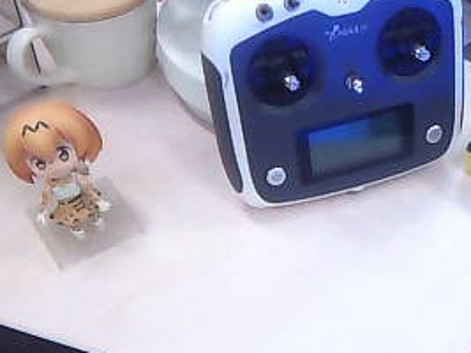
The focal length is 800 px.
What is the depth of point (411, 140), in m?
0.564
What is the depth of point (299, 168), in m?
0.544
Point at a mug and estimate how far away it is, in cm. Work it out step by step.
Position in the image: (104, 52)
Opposite edges: (10, 66), (153, 37)
Size in the image = sqrt((153 - 10)^2 + (66 - 37)^2) = 146 px
Physical size ≈ 11.1 cm
Depth = focal length * physical size / size in the image = 800 * 11.1 / 146 = 60.8 cm
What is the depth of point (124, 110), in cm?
64.9
